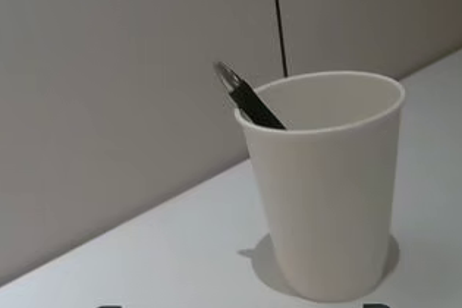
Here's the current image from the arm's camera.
Is the cup at column 326, row 169 more than 5 centimetres in width?

yes

Camera-to-black pen at column 241, row 91 range? Roughly is fine.

approximately 31 centimetres

Give the true size of the cup at column 326, row 169 along its longest axis. Roughly is fine.

approximately 13 centimetres

distance the black pen at column 241, row 91 and the cup at column 326, row 169
Roughly is fine.

approximately 6 centimetres

Camera-to-cup at column 326, row 169 range? Roughly is fine.

approximately 28 centimetres

